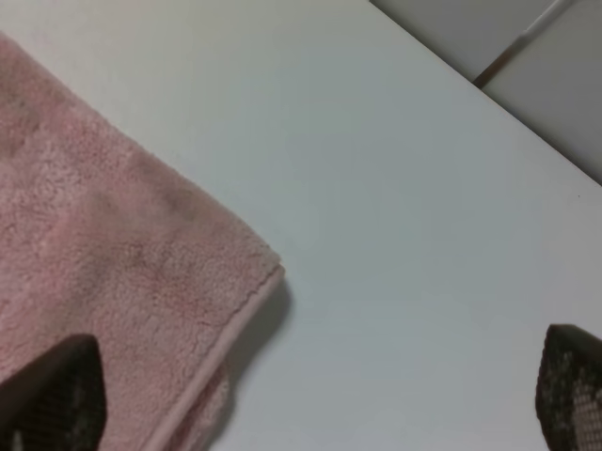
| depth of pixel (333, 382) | 25.7 cm |
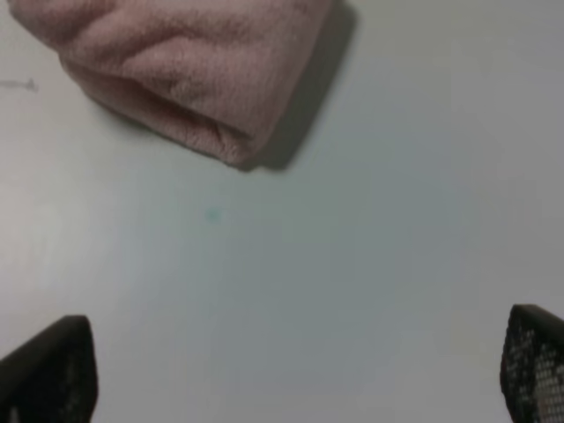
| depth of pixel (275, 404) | 32.9 cm |
